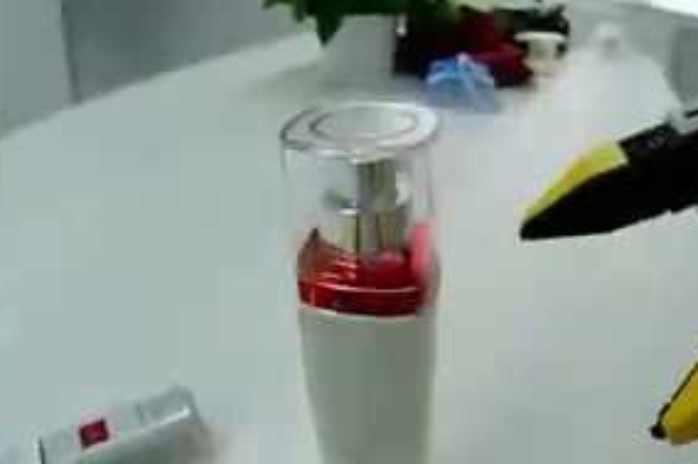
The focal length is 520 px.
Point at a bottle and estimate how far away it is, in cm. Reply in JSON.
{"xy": [355, 158], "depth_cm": 12.0}
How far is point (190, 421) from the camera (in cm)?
22.7
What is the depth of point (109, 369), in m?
0.286
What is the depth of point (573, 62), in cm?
116.5
